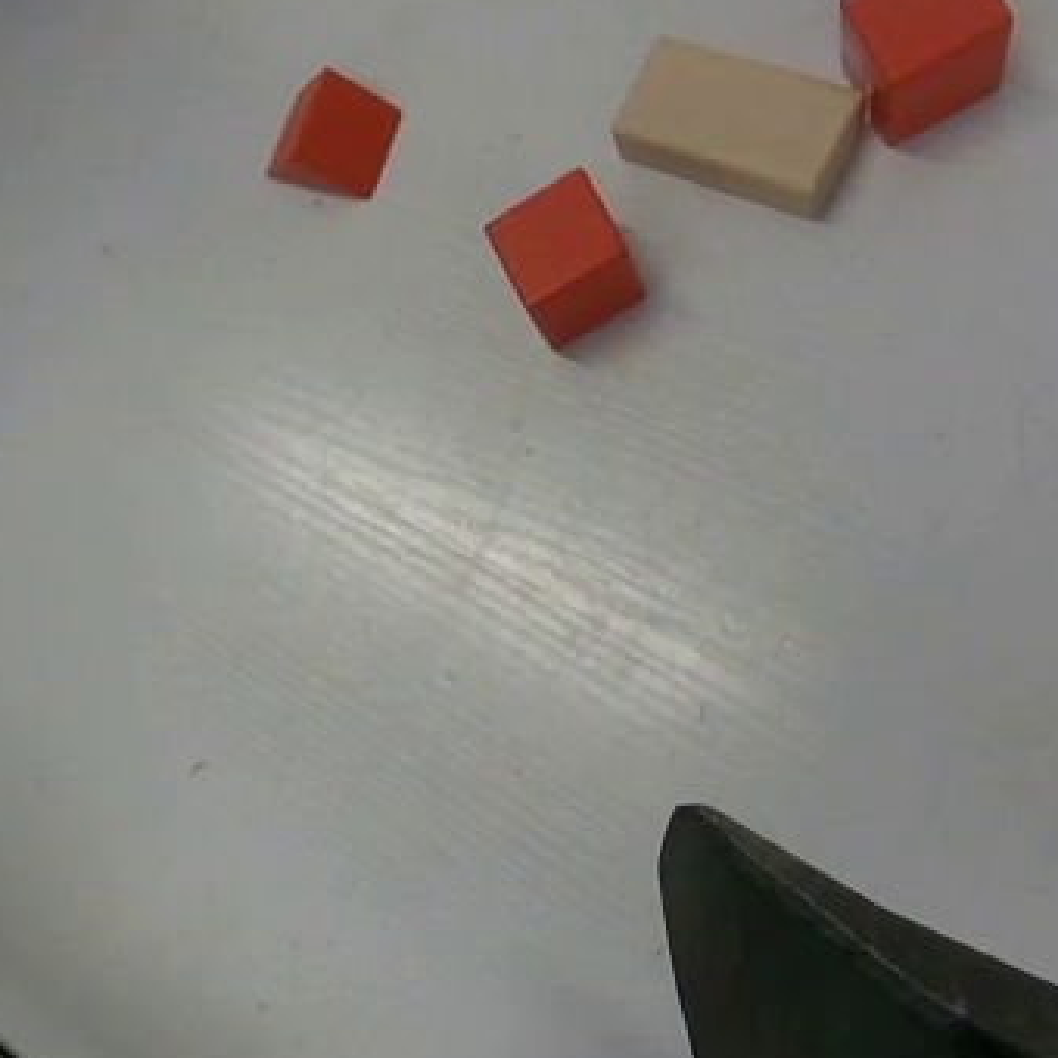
(1) The length of the tan cube located at (751, 129) is what? Use meters. Roughly is fine.
Solution: 0.06
(2) Not the length, the width: how wide is the tan cube located at (751, 129)? Use meters. Roughly is fine.
Solution: 0.03
(3) Wider than 0.07 m? I mean the red-orange cube located at (564, 253).
Solution: No.
